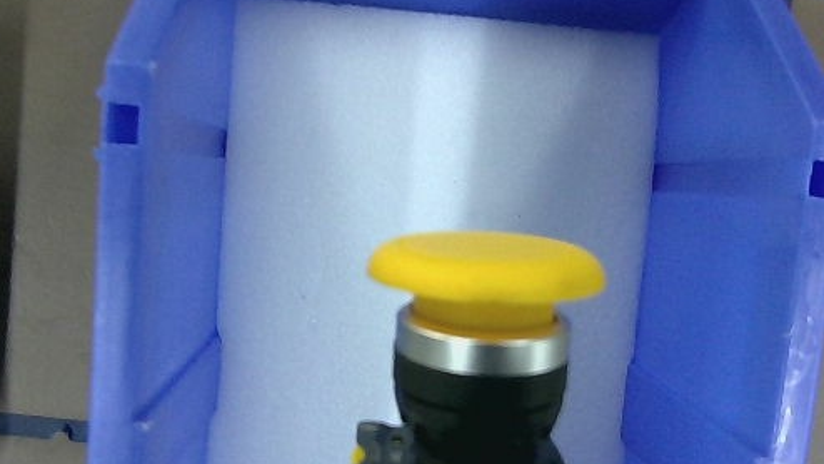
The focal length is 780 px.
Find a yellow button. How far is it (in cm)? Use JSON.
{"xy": [476, 281], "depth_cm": 13.0}
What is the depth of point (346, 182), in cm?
31.8
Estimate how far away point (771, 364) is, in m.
0.23
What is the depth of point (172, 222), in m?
0.24
